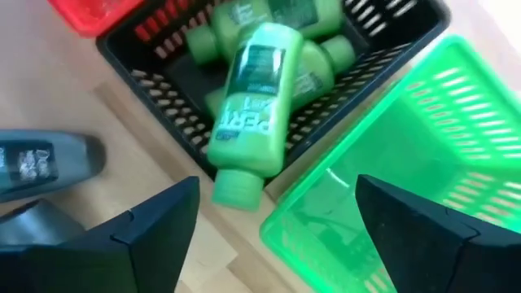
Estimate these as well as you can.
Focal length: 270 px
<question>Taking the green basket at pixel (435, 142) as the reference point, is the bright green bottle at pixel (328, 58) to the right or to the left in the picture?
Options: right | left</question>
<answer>left</answer>
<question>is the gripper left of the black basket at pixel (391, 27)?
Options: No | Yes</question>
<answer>Yes</answer>
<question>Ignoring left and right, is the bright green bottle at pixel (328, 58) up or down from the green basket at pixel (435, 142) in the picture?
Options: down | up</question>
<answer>up</answer>
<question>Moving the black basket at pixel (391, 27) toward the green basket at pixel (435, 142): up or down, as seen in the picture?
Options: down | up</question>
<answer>down</answer>
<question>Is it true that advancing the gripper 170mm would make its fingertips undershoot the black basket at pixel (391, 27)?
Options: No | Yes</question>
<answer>No</answer>
